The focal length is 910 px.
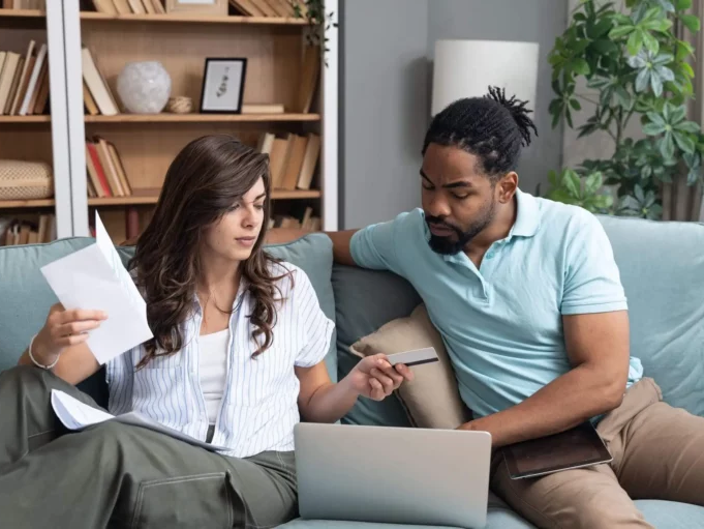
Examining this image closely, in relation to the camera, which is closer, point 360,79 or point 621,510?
point 621,510

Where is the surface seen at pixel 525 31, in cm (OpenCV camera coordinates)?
(78, -104, 410)

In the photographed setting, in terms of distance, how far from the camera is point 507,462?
5.56 feet

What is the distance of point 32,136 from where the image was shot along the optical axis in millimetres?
3549

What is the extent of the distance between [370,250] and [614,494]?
75 centimetres

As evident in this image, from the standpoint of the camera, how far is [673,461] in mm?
1701

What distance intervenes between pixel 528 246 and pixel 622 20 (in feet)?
5.82

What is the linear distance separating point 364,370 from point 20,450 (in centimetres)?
60

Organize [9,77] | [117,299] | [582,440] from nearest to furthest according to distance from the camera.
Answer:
[117,299] → [582,440] → [9,77]

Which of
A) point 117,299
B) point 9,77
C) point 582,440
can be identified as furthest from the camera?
point 9,77

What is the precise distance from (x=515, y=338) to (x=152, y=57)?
2.38 m

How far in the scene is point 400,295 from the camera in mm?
2023

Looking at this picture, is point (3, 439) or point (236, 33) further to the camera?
point (236, 33)

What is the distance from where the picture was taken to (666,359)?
197 centimetres

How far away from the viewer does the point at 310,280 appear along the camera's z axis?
1999 mm

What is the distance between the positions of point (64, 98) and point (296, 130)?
3.18 ft

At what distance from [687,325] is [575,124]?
2241 mm

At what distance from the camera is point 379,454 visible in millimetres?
1460

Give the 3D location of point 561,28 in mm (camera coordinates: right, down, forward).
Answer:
(951, -1068, 4140)

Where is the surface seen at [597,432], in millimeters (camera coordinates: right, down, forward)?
(471, 322, 1756)

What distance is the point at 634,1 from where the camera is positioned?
10.7 feet

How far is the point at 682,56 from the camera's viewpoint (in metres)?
3.27

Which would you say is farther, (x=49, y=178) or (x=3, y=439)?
(x=49, y=178)
